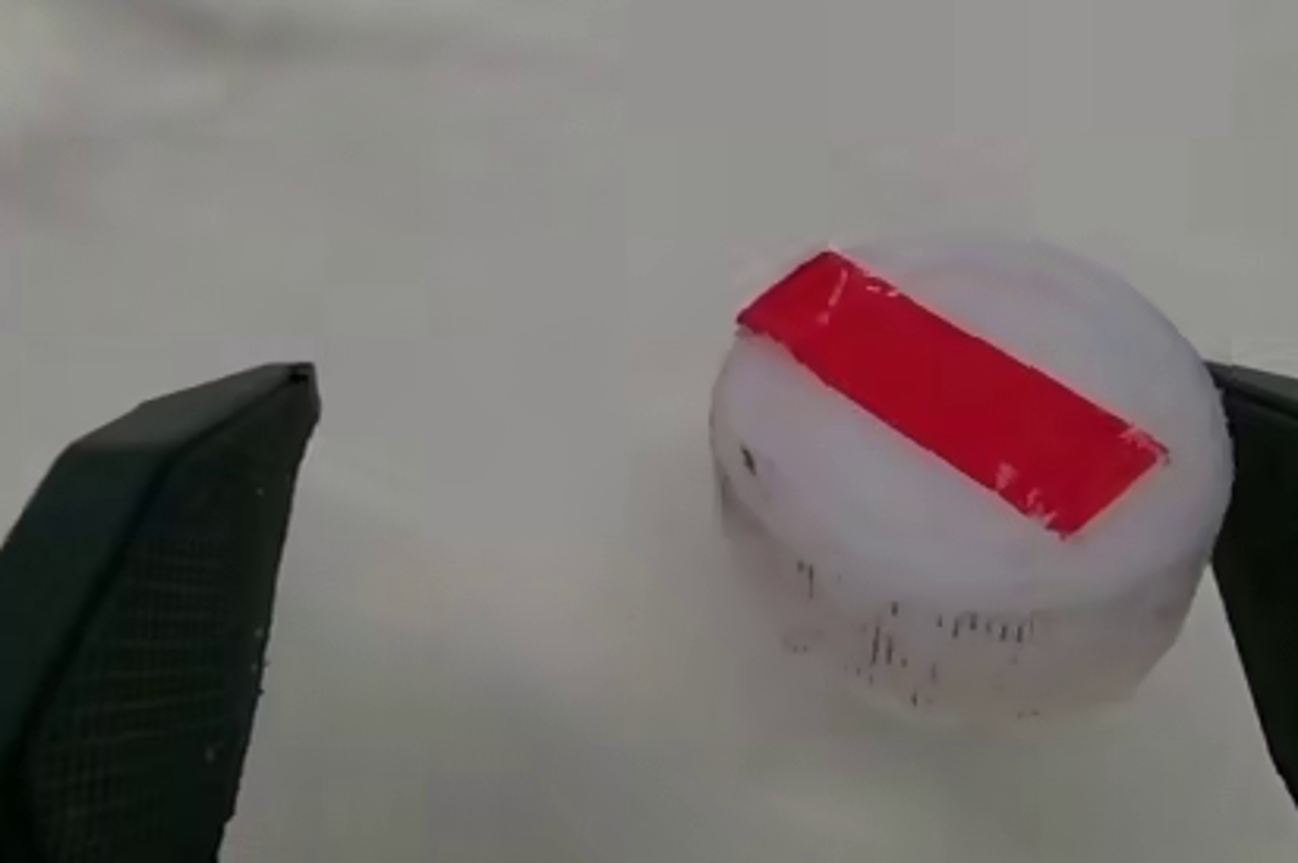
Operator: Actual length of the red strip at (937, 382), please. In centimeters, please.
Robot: 2.8 centimeters
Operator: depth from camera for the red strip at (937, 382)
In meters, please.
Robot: 0.084 meters
